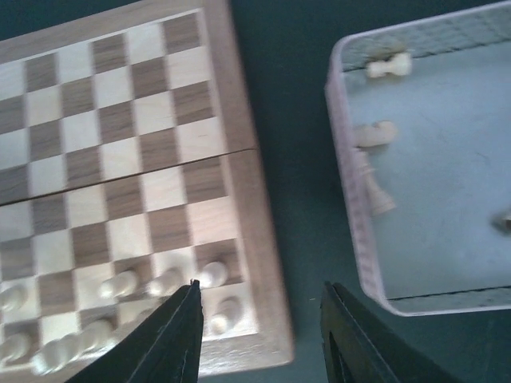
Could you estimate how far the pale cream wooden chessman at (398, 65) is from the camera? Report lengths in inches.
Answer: 8.6 in
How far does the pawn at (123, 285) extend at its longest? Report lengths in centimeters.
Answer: 2.8 cm
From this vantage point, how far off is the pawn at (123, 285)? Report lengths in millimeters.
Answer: 201 mm
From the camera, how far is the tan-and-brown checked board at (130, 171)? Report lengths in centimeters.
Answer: 22.8 cm
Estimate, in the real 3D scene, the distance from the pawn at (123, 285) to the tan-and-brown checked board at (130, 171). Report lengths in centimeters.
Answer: 8.1 cm
